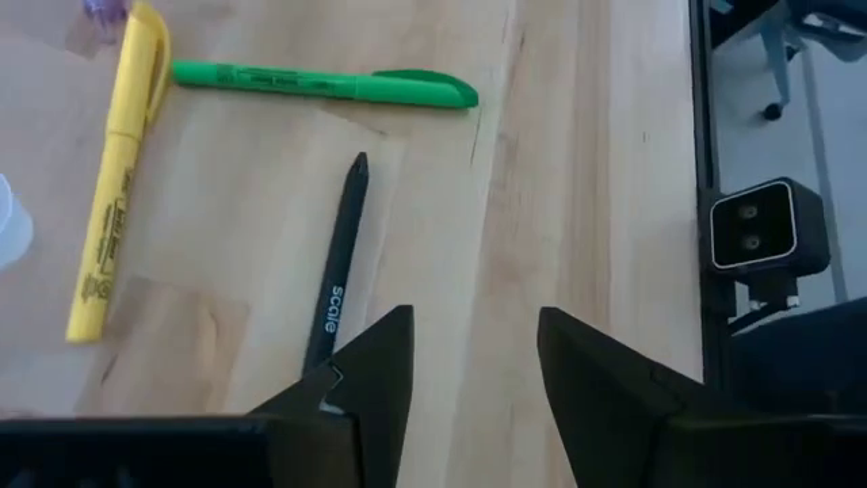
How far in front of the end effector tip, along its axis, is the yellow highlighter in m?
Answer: 0.059 m
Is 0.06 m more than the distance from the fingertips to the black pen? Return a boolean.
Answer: false
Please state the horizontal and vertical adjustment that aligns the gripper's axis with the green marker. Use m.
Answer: 0.061 m left / 0.057 m up
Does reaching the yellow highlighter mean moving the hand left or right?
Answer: left
